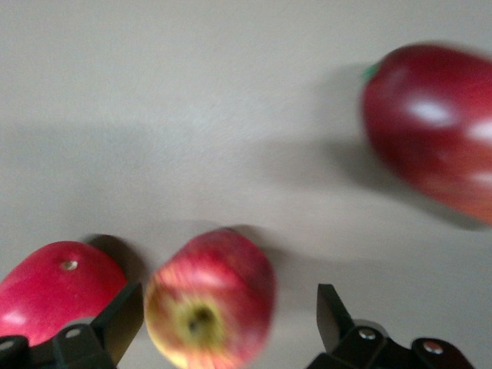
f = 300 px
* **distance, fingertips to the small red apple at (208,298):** 1 inch.
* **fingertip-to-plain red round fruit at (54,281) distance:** 4 inches.
